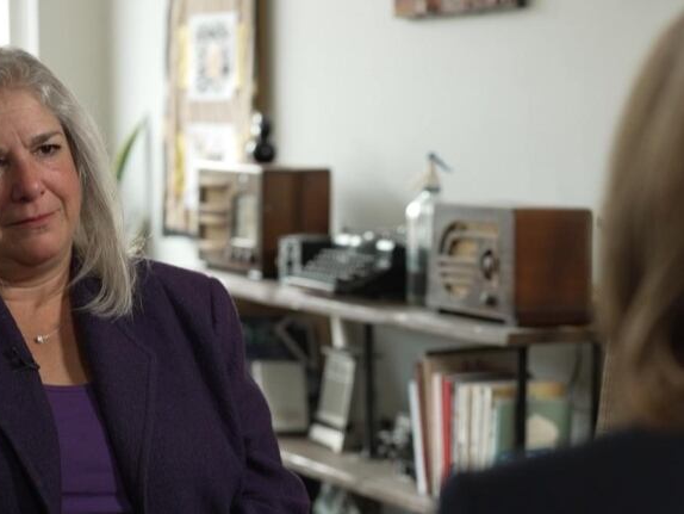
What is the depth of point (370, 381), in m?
3.660
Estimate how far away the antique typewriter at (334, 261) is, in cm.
353.9
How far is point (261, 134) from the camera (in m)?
4.043
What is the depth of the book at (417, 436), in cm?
336.7
